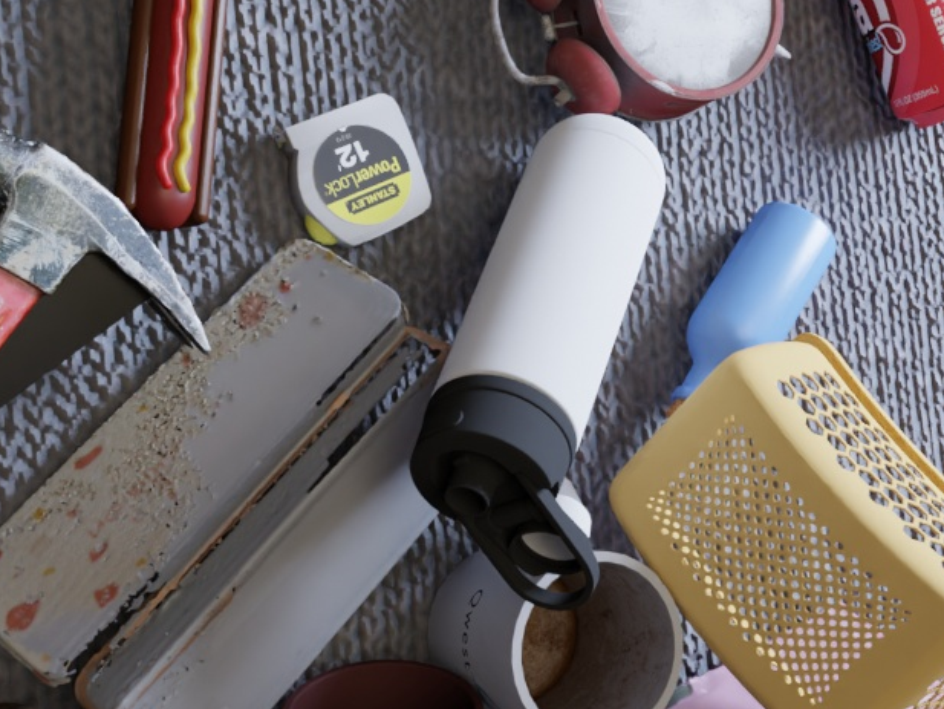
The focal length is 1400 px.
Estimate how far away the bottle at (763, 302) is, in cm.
73.4
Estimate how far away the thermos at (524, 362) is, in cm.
62.9
